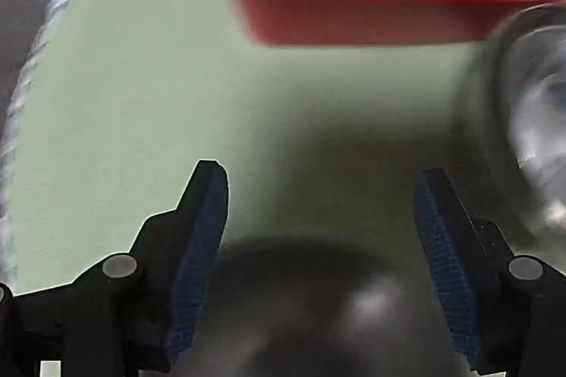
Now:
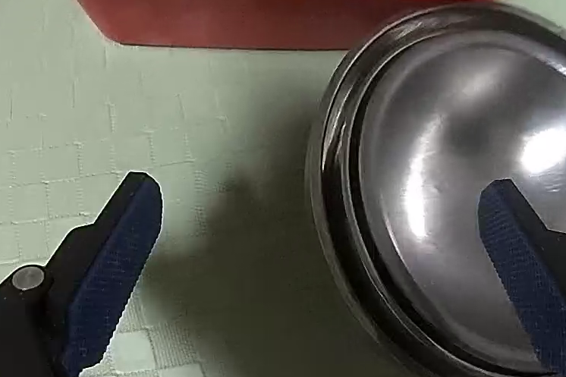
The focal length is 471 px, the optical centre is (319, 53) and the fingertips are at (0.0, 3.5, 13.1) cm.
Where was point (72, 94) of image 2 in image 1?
[227, 90]
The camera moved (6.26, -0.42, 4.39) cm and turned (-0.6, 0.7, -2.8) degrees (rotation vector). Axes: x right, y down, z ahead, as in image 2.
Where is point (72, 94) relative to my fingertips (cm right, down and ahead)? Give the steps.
In image 1: (227, 90)
Lens distortion: too large to triangulate
Depth ≈ 19.0 cm
Right of the camera ≈ -11.1 cm
Down from the camera ≈ 1.8 cm
From the fingertips = (right, down, depth) - fingertips = (-11.1, 1.8, 19.0) - (0.0, 3.5, 13.1) = (-11.1, -1.7, 5.9) cm
Between the fingers? no
